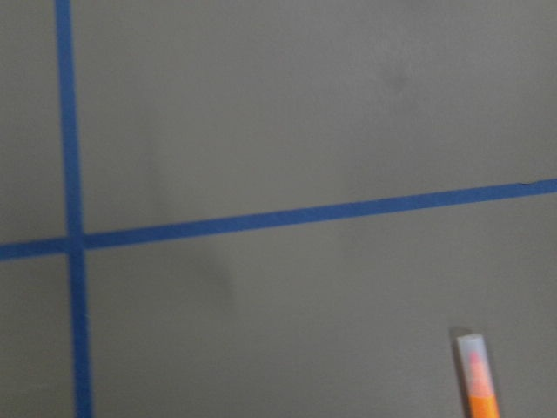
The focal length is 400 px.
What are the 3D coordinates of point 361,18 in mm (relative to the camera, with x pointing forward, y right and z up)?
(293, 60, 139)

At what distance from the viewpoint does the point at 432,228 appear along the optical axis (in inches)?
10.93

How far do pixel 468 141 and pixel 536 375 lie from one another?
0.167 meters

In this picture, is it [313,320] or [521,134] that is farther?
[521,134]

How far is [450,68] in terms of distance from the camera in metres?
0.295

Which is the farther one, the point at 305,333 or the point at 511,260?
the point at 511,260

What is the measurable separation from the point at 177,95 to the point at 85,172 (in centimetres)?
7.7

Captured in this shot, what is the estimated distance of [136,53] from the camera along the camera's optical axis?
0.888 ft

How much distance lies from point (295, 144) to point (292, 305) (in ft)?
0.349

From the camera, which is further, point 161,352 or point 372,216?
point 372,216

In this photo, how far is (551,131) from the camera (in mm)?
297

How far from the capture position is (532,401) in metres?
0.269

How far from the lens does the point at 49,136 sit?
25.7cm

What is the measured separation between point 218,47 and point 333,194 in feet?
0.422

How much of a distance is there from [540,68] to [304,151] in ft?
0.639

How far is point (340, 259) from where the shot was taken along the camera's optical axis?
26.8 cm

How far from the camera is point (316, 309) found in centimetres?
26.1

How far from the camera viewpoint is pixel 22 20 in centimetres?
26.5

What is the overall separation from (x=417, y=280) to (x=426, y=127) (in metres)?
0.108

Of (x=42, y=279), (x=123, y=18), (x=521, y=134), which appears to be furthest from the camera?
(x=521, y=134)

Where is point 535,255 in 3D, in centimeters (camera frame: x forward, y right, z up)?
(28.3, 18.1, -3.2)

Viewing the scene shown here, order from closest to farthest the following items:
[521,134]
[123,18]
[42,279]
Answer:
1. [42,279]
2. [123,18]
3. [521,134]

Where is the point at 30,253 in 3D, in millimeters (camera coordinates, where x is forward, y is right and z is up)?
(247, -152, -26)
